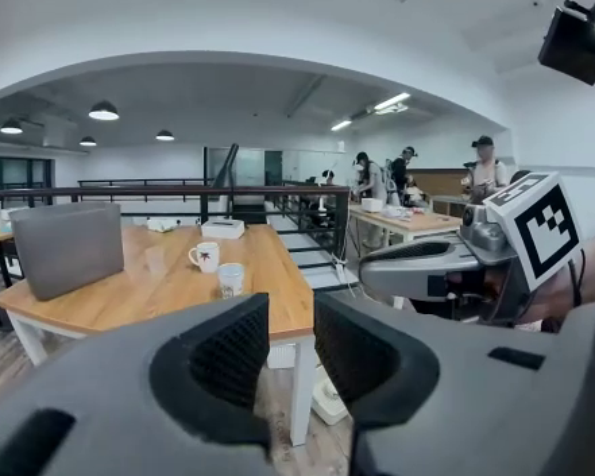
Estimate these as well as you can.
- If you measured straight from the mug at (207,254) to the spot at pixel (132,53) with a ruler, what would you get (mm)? Number only.
= 1878
- From the camera, how far is the mug at (207,254) (mm)? Number only.
= 651
- How far off is the spot at pixel (336,250) from whoever took this picture (mm)? Number only.
= 2095
- the depth at the spot at pixel (132,53) (mm)? Number only.
= 938
- From the camera, how far is the spot at pixel (363,273) (mm)? Number only.
= 192
- In this picture, how far from the camera is the spot at pixel (300,30) (mm)? Number only.
= 1243
- I need to know: is the spot at pixel (292,300) nearer the camera than the spot at pixel (440,220) is? (Y/N)
= Y
- How far from the camera would you say the spot at pixel (288,24) is (mm)? Number only.
= 1201
